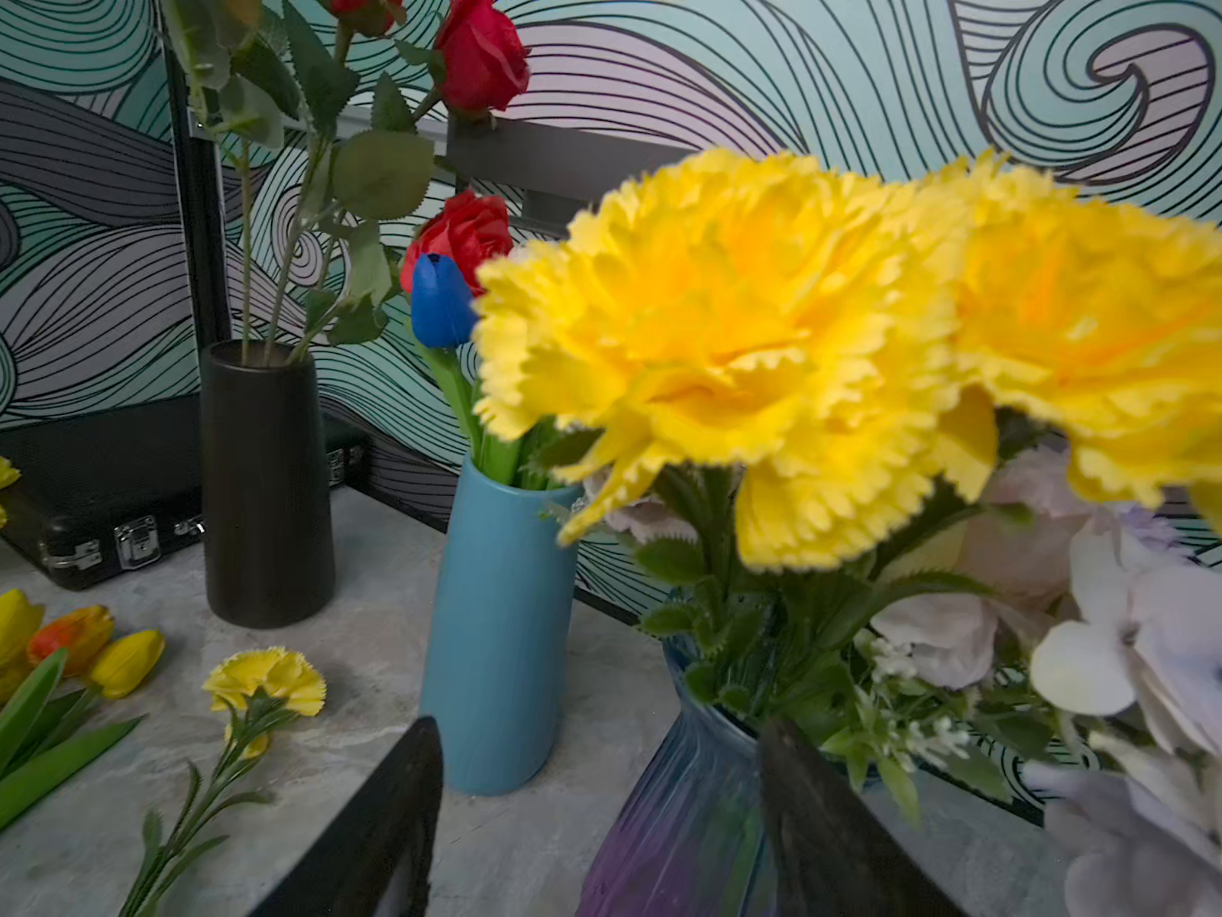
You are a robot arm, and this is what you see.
<question>Assuming they are the same real size, which would fill more of this camera's frame, the yellow bloom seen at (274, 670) or the purple vase seen at (681, 861)?</question>
<answer>The purple vase.</answer>
<question>To stretch a string straight from the camera to one object, which needs the longer string, the purple vase seen at (681, 861) or the yellow bloom?</question>
<answer>The yellow bloom.</answer>
<question>Viewing this photo on a small screen that starts at the top and scrolls down, which of the blue vase seen at (503, 590) or the purple vase seen at (681, 861) comes into view first?</question>
<answer>The blue vase.</answer>
<question>Hauling the purple vase seen at (681, 861) over to the yellow bloom, which side of the purple vase seen at (681, 861) is the trailing side, left or right?</question>
<answer>Right.</answer>
<question>In this photo, which edge of the blue vase seen at (503, 590) faces toward the yellow bloom: left or right?</question>
<answer>Left.</answer>
